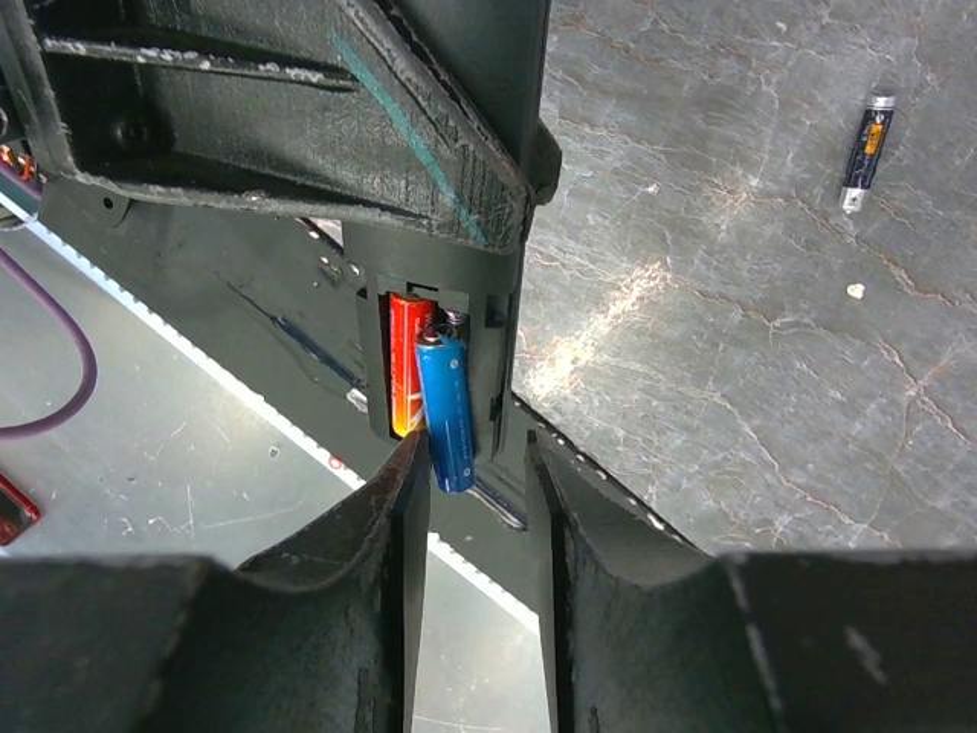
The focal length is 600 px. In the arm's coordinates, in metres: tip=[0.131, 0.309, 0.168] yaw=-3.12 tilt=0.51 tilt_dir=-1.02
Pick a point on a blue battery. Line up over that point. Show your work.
Blue battery: pixel (443, 355)
Where the gripper would land: (476, 440)
Gap right in the image ≈ -0.004 m
Gap up in the image ≈ 0.026 m
Image right, in the arm's axes = (cos(yaw), sin(yaw)) = (cos(-3.12), sin(-3.12)) = (-1.000, -0.022)
Image up, in the arm's axes = (-sin(yaw), cos(yaw)) = (0.022, -1.000)
Move = gap right × image right + gap up × image up = -0.004 × (-1.000, -0.022) + 0.026 × (0.022, -1.000) = (0.005, -0.026) m
Target = tip + move = (0.131, 0.309) + (0.005, -0.026) = (0.136, 0.283) m
Distance to move = √(0.005² + (-0.026)²) = 0.026 m
Already lined up (within 0.02 m)? 0.026 ≥ 0.02, so no
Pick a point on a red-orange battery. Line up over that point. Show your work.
Red-orange battery: pixel (412, 313)
Where the gripper would land: (476, 440)
Gap right in the image ≈ -0.012 m
Gap up in the image ≈ 0.034 m
Image right, in the arm's axes = (cos(yaw), sin(yaw)) = (cos(-3.12), sin(-3.12)) = (-1.000, -0.022)
Image up, in the arm's axes = (-sin(yaw), cos(yaw)) = (0.022, -1.000)
Move = gap right × image right + gap up × image up = -0.012 × (-1.000, -0.022) + 0.034 × (0.022, -1.000) = (0.013, -0.034) m
Target = tip + move = (0.131, 0.309) + (0.013, -0.034) = (0.144, 0.275) m
Distance to move = √(0.013² + (-0.034)²) = 0.036 m
Already lined up (within 0.02 m)? 0.036 ≥ 0.02, so no
